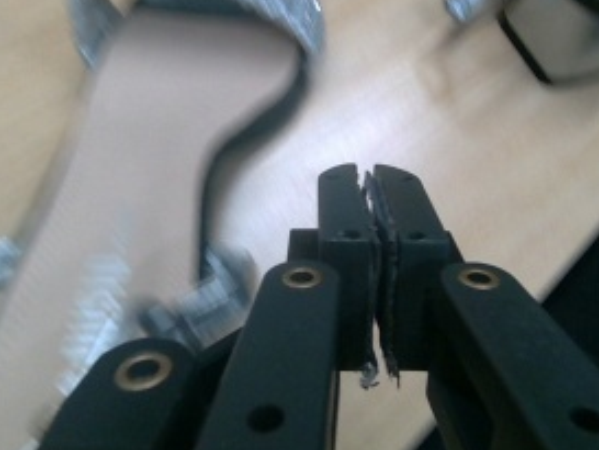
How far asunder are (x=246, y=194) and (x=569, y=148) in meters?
0.153

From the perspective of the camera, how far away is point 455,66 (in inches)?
8.96

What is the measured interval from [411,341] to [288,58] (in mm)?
166

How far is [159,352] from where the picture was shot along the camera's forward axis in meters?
0.066

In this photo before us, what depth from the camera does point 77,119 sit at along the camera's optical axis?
0.616ft

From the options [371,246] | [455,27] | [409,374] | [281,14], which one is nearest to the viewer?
[371,246]

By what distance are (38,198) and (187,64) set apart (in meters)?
0.082

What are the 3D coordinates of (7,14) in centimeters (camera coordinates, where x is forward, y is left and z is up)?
(21.1, 12.5, 9.1)

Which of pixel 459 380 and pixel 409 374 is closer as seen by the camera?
pixel 459 380

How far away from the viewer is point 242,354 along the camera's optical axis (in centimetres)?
6.2

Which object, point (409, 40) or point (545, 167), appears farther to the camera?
point (409, 40)

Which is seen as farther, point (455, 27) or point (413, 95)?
point (455, 27)

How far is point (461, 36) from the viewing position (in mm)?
237

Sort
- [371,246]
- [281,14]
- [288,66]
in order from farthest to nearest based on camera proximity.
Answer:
[288,66] > [281,14] > [371,246]

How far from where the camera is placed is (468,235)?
192 mm

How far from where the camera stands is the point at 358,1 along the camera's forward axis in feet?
0.782

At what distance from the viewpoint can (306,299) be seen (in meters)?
0.073

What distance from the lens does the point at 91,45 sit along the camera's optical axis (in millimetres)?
207

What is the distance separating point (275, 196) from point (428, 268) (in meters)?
0.111

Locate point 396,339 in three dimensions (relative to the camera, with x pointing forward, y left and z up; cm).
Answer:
(8.7, -1.8, -2.1)

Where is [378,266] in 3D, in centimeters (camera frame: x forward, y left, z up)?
(8.8, -1.5, -0.8)

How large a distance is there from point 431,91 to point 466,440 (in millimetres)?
183
